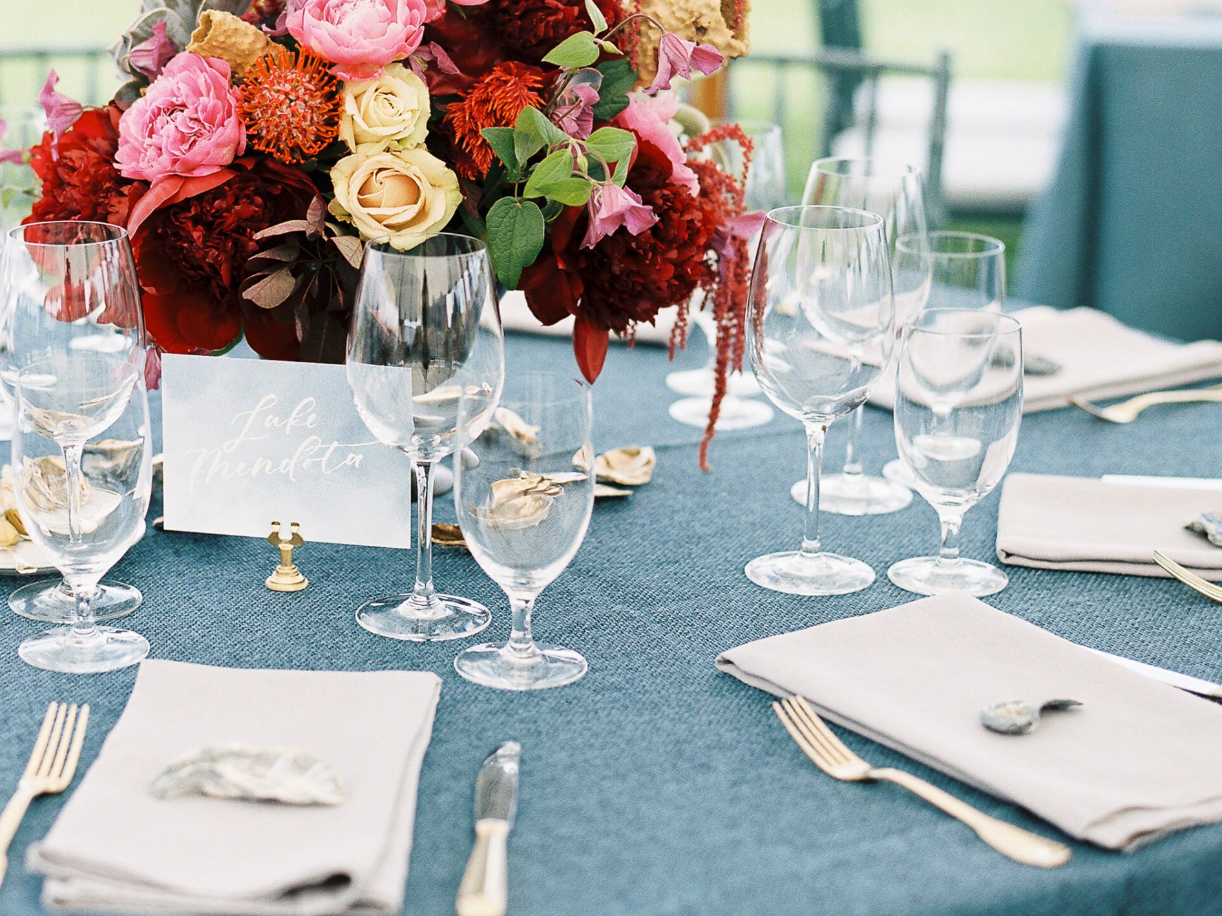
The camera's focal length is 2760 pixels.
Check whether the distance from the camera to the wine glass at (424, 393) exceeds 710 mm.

yes

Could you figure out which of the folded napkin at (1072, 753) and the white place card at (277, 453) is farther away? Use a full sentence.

Ranking the folded napkin at (1072, 753) and the white place card at (277, 453) by depth, the farther comes out as the white place card.

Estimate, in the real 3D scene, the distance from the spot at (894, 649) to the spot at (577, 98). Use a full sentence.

In the real scene, the spot at (894, 649) and the spot at (577, 98) are separated by 32.4 cm, point to point.

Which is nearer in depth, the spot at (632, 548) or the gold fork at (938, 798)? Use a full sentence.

Comparing how far the spot at (632, 548) and the gold fork at (938, 798) are from the camera, the nearer is the gold fork at (938, 798).

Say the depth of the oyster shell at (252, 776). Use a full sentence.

The camera sees the oyster shell at (252, 776) at a depth of 119.1 cm.

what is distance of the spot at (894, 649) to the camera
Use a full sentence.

Measured from the camera, the spot at (894, 649) is 132.8 cm away.

